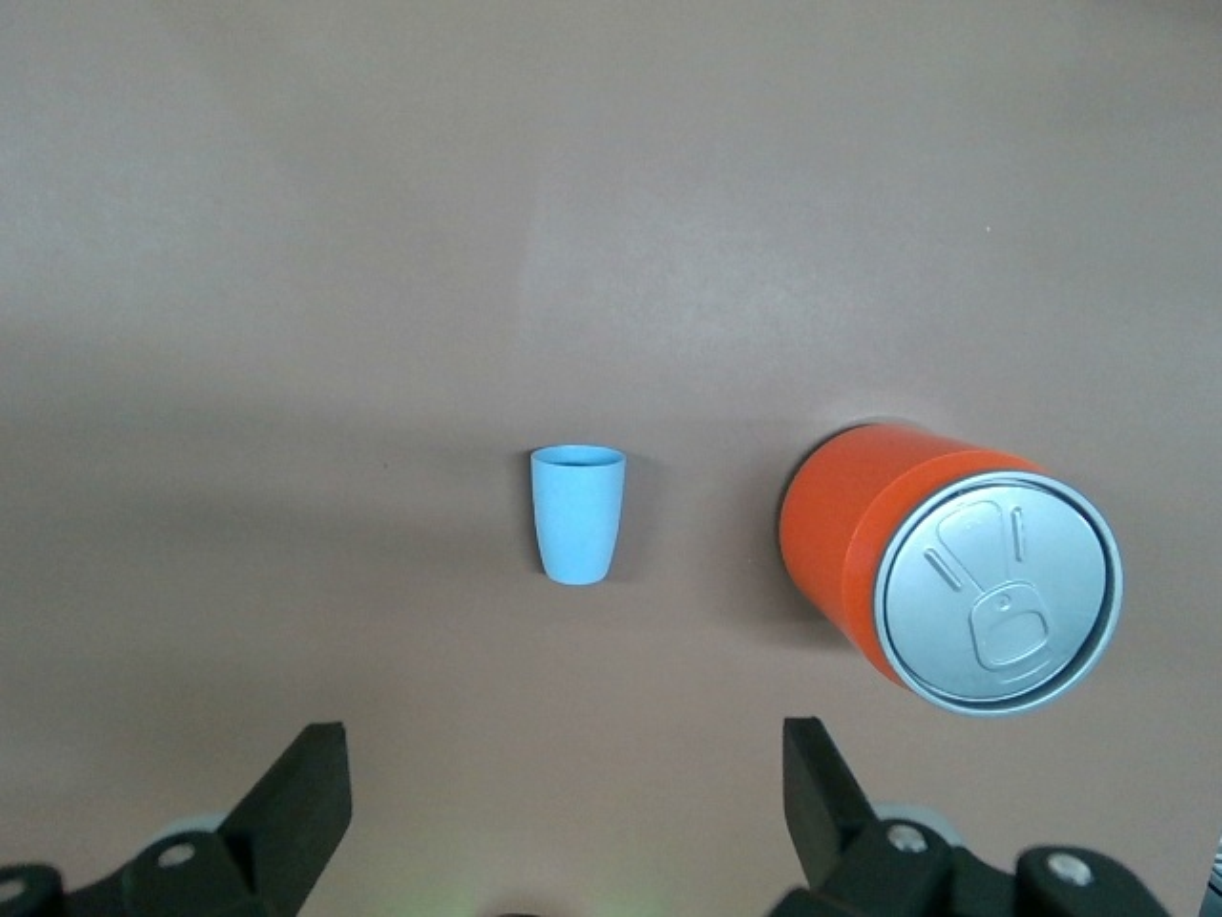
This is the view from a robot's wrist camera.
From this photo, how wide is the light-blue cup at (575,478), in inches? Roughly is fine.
about 3 in
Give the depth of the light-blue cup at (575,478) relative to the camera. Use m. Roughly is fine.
about 0.59 m
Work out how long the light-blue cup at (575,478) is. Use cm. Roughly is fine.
about 12 cm
